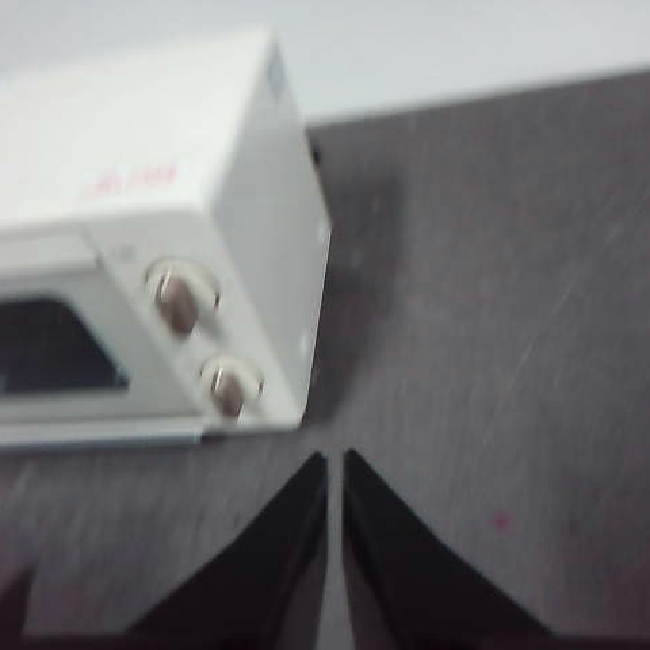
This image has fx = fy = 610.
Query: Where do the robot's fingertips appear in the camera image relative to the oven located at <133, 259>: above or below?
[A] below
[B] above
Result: [A]
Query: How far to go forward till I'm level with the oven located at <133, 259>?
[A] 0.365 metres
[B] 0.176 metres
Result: [B]
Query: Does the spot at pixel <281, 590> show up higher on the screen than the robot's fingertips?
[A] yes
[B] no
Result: [B]
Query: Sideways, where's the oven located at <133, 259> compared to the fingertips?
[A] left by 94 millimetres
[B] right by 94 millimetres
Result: [A]
